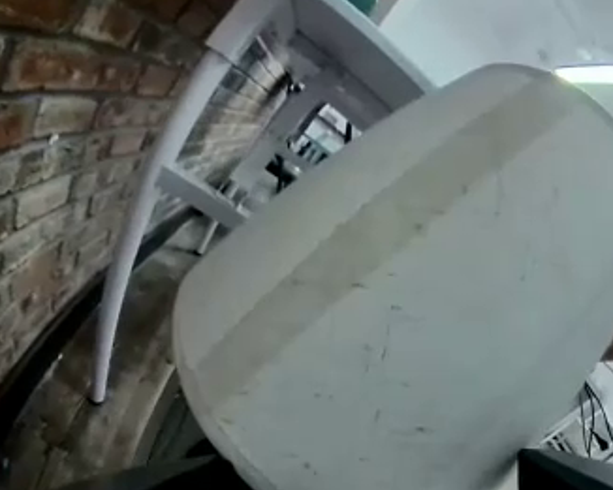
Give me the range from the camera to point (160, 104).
The camera is 53.5 centimeters from point (160, 104).
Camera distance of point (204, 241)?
It's roughly 123.0 centimeters from the lens.
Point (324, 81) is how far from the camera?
It's 39.9 centimeters away.
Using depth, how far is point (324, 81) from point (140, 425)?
Roughly 71.0 centimeters.
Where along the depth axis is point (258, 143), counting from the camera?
Approximately 36.2 centimeters.
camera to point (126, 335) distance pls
It's 68.6 centimeters away.
